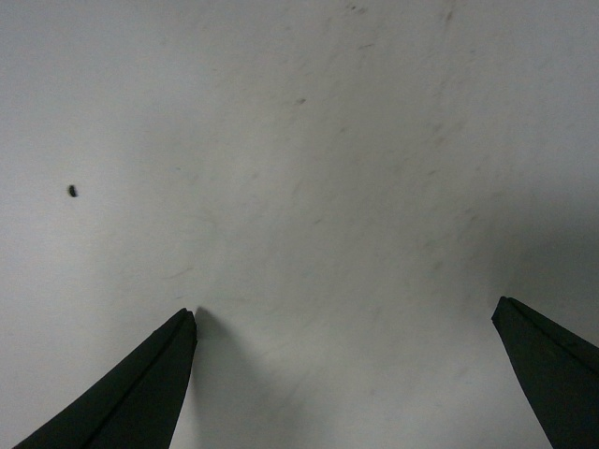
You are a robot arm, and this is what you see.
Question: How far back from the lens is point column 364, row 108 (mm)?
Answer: I'd estimate 106 millimetres.

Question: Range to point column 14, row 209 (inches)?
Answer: It's 4.2 inches away.

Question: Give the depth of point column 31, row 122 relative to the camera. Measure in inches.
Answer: Its depth is about 4.2 inches.

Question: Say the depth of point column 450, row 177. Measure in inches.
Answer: The depth is 4.1 inches.

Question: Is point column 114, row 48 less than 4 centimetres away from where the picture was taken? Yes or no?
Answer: no

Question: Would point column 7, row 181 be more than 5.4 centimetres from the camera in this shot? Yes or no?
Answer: yes

